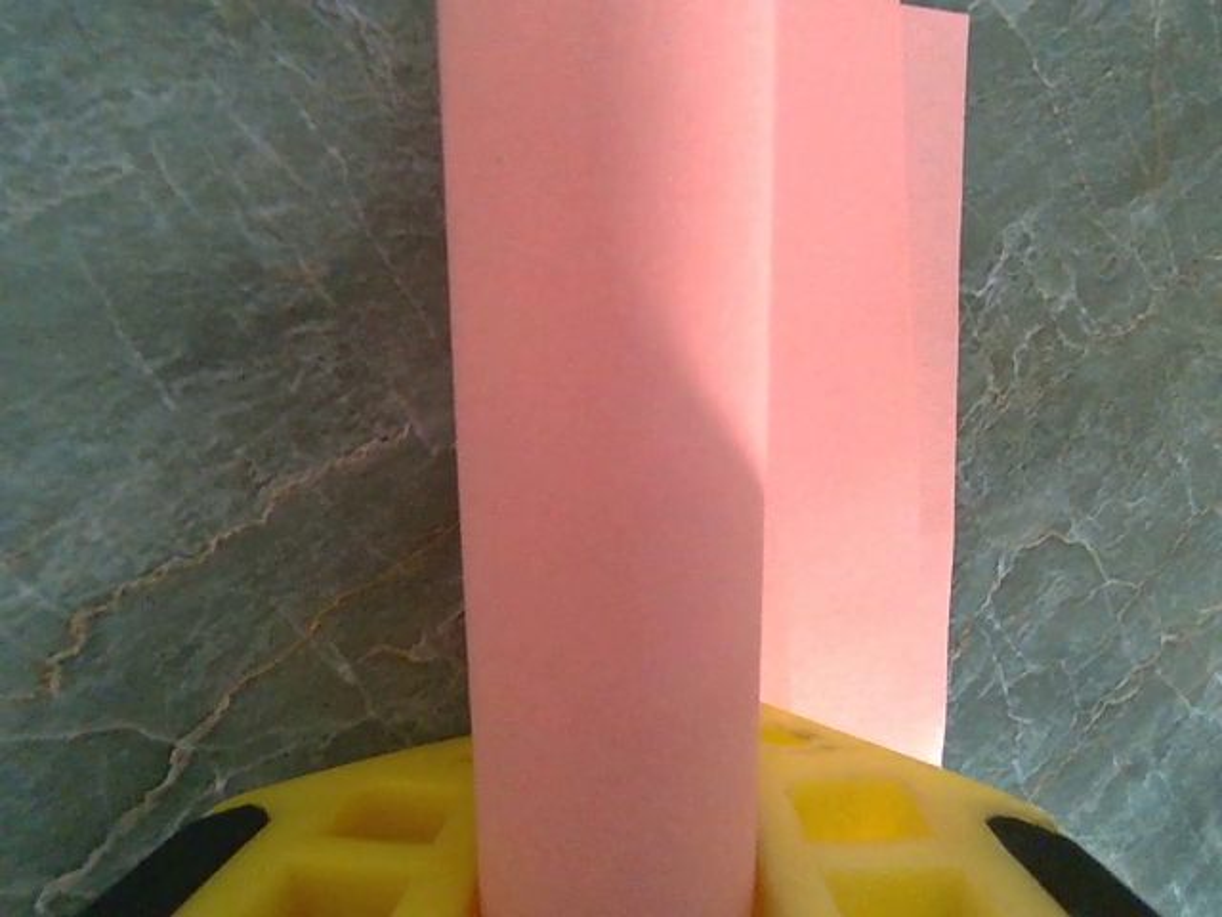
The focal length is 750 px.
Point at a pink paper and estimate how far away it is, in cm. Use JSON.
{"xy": [608, 125], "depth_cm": 4.5}
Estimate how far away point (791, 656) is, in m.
0.098
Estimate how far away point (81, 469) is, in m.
0.069
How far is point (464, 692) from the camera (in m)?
0.086
